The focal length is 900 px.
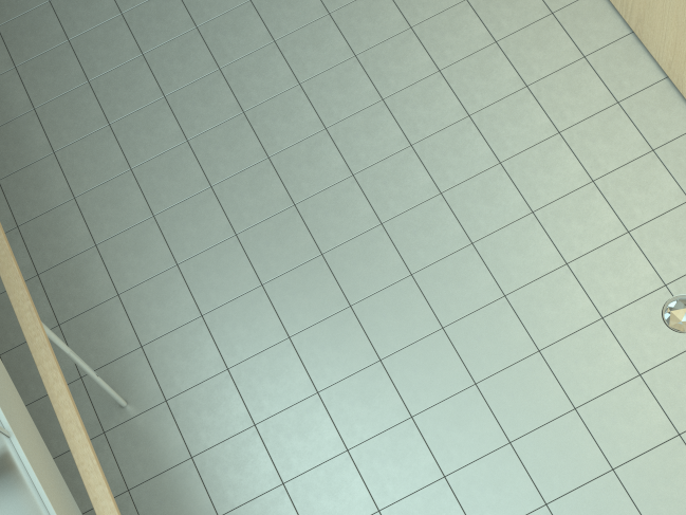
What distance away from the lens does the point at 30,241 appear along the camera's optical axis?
16.1ft

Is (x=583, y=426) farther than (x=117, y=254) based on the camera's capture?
No

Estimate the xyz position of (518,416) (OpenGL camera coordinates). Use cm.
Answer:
(76, -67, -388)

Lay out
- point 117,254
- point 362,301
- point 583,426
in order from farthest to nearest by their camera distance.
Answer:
point 117,254, point 362,301, point 583,426

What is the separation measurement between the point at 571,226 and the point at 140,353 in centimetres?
212

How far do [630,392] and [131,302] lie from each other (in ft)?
7.92

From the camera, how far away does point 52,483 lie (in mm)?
3045

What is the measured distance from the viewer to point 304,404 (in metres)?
4.11

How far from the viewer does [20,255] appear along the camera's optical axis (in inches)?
191

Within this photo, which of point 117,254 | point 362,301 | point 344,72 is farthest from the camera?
point 344,72

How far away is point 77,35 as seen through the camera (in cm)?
556

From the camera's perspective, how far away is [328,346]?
13.9ft

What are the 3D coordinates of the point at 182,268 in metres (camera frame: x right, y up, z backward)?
(-0.78, -0.07, -4.63)

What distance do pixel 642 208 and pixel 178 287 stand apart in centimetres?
224

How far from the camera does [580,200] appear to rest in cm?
440

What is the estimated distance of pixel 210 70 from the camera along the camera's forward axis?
5.25 m

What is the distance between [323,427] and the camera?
4.03m

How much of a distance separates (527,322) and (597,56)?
1.49m

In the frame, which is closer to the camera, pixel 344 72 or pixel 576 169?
pixel 576 169

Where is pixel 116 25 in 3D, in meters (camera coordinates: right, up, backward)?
(-1.21, 1.18, -5.54)

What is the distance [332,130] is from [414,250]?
83 cm

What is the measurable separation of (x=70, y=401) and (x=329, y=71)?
8.02ft

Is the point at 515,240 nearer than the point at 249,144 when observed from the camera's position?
Yes
